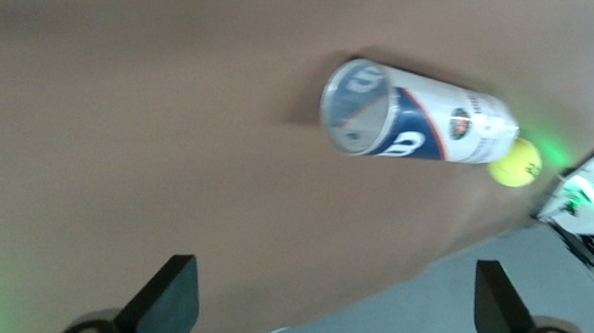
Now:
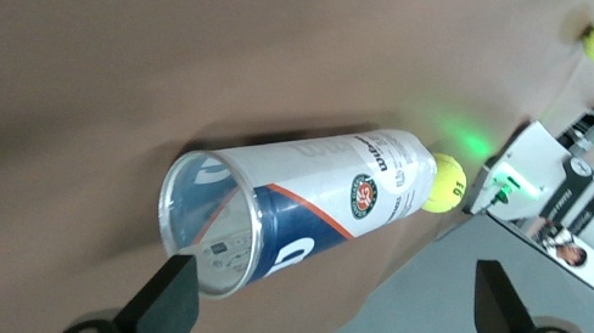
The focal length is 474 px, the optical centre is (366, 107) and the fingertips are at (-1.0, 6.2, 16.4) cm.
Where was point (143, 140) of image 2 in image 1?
[327, 42]
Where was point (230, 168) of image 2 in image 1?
[381, 73]
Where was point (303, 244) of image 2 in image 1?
[415, 137]
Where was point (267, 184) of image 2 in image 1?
[402, 87]
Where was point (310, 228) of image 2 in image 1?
[421, 127]
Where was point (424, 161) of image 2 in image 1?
[507, 121]
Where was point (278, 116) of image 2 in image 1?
[412, 55]
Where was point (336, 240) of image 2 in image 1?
[434, 150]
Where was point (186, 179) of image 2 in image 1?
[346, 82]
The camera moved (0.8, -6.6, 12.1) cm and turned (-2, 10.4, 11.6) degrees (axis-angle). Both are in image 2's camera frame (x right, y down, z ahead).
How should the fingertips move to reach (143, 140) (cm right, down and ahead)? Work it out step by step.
In image 1: (327, 42)
Lens distortion: small
Corrected for the turn = (327, 42) rotated by (2, -10.4, -11.6) degrees = (224, 41)
Parallax in y = 41 - 140 = -99 px
Pixels from centre = 41 - 107 = -66 px
Depth = (focal length * move down - pixels from centre * move ahead) / parallax = (474 * (-6.6) - (-66) * 12.1) / (-99) = (-3128.4 - (-798.6)) / (-99) = -2329.8 / (-99) = 23.5 cm
Right of the camera ~ -11.2 cm
Down from the camera ~ 1.7 cm
From the fingertips = (right, down, depth) - fingertips = (-11.2, 1.7, 23.5) - (-1.0, 6.2, 16.4) = (-10.2, -4.5, 7.1) cm
Between the fingers? no
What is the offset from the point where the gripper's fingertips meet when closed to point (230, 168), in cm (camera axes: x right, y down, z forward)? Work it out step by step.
In image 1: (381, 73)
Lens distortion: small
Corrected for the turn = (381, 73) rotated by (2, -10.4, -11.6) degrees = (286, 62)
Parallax in y = 62 - 168 = -106 px
Pixels from centre = 62 - 107 = -45 px
Depth = (focal length * move down - pixels from centre * move ahead) / parallax = (474 * (-6.6) - (-45) * 12.1) / (-106) = (-3128.4 - (-544.5)) / (-106) = -2583.9 / (-106) = 24.4 cm
Right of the camera = (x - centre x) * depth / focal length = (230 - 366) * 24.4 / 474 = -7.0 cm
Down from the camera = (y - centre y) * depth / focal length = (168 - 107) * 24.4 / 474 = 3.1 cm
From the fingertips = (right, down, depth) - fingertips = (-7.0, 3.1, 24.4) - (-1.0, 6.2, 16.4) = (-6.0, -3.1, 8.0) cm
Between the fingers? no
